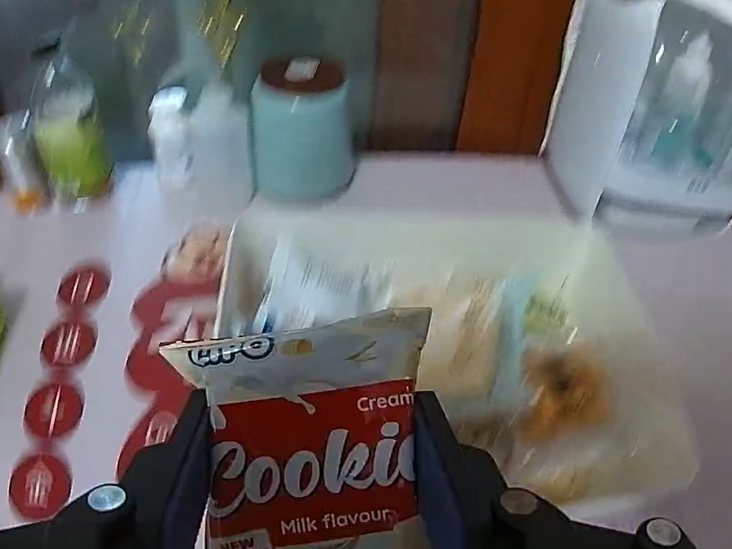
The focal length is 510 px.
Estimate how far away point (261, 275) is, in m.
0.417
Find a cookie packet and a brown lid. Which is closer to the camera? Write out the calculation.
Cookie packet: pixel (310, 523), depth ≈ 9.9 cm
Brown lid: pixel (301, 76), depth ≈ 46.8 cm
Depths: 9.9 < 46.8
Closer: cookie packet
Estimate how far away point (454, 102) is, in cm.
59.8
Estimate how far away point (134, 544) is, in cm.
6.7
